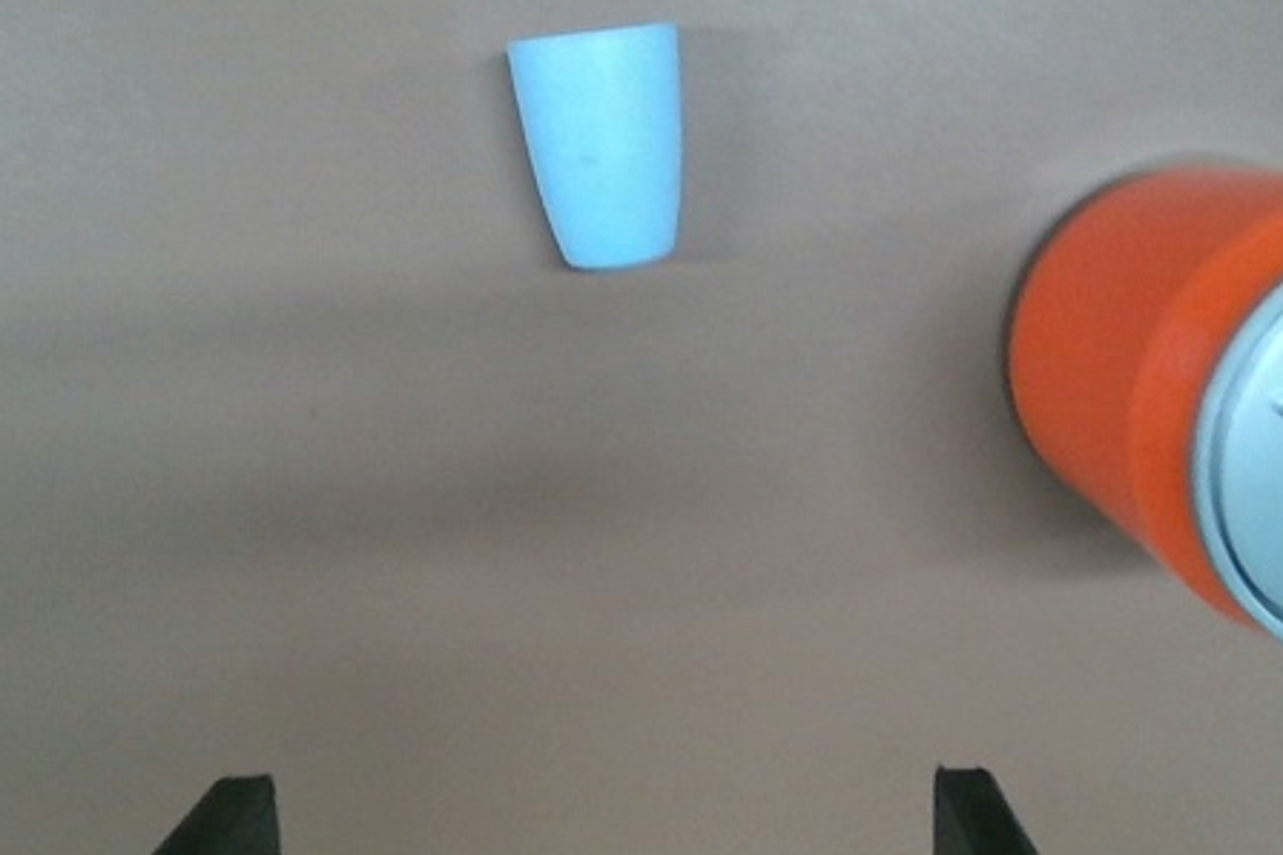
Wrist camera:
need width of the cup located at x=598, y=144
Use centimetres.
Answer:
~7.0 cm
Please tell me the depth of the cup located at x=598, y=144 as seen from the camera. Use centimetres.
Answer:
~48.3 cm
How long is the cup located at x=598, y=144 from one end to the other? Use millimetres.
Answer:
~105 mm
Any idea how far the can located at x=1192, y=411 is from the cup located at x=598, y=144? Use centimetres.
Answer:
~26.1 cm
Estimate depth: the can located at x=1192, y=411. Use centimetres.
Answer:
~38.4 cm
